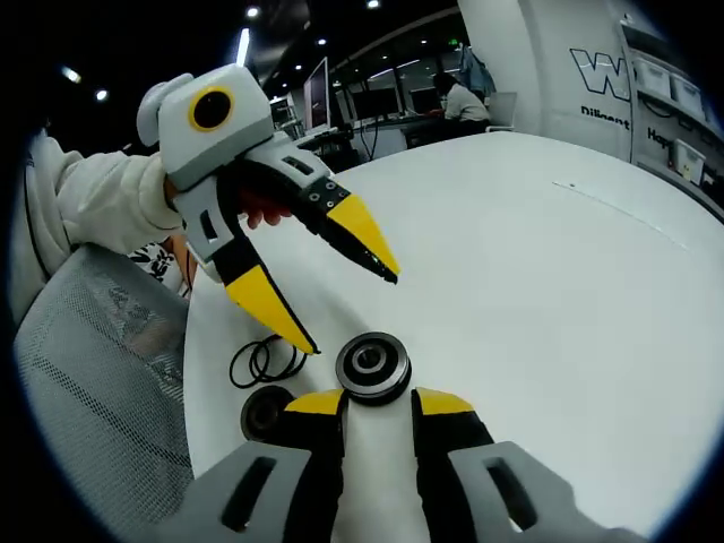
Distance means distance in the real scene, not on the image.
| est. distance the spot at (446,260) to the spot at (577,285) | 12.1 centimeters. |
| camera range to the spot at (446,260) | 20.5 centimeters. |
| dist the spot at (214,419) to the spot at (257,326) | 9.4 centimeters. |
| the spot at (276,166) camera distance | 12.5 centimeters. |
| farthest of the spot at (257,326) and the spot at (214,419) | The spot at (257,326). |
